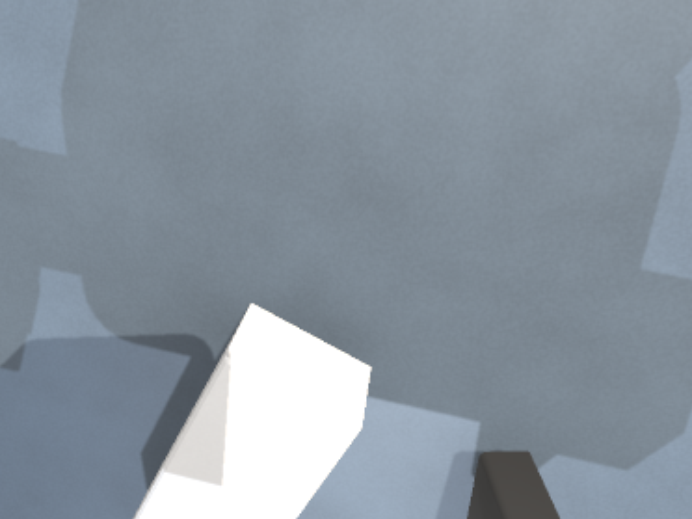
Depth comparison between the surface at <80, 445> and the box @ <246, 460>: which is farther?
the surface at <80, 445>

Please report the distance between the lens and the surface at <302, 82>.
13.4 centimeters

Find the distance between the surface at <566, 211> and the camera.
13.8 centimeters

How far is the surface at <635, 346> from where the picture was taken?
14.8 centimeters

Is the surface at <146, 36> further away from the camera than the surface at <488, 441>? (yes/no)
no

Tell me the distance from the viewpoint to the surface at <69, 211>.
15.0 centimeters

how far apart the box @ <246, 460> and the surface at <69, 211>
6.4 centimeters

